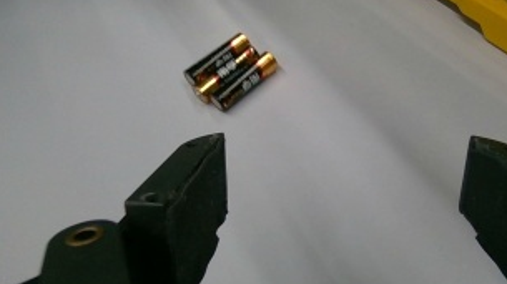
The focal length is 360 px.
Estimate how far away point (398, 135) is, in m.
0.213
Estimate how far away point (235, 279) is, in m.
0.171
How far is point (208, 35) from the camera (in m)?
0.279
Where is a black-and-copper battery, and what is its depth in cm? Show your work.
Position in the image: (200, 72)
Opposite edges: (188, 81), (246, 37)
Apparent size = √((246 − 188)² + (81 − 37)²) = 73 px
Real size ≈ 5.1 cm
Depth = focal length × real size ÷ apparent size = 360 × 5.1 ÷ 73 = 25.2 cm
